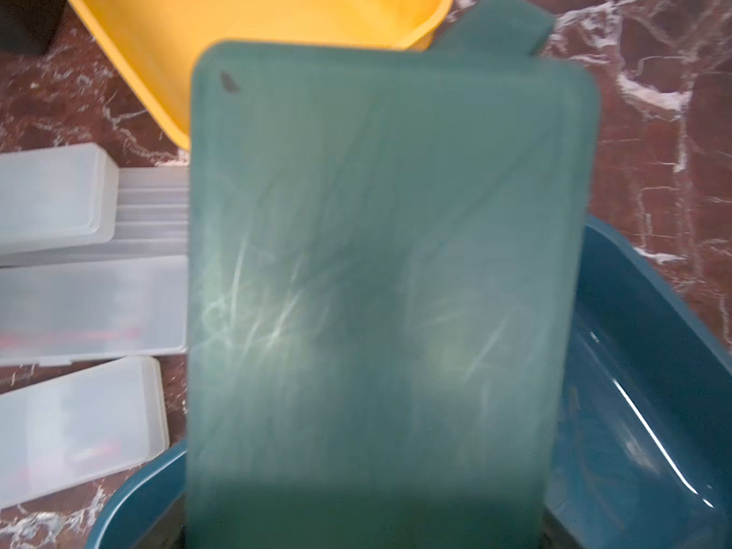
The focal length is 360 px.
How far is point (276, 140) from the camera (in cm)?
6.2
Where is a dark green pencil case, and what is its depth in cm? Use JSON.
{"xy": [381, 278], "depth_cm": 6.4}
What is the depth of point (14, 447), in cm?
24.1
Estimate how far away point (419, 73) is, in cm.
6.1
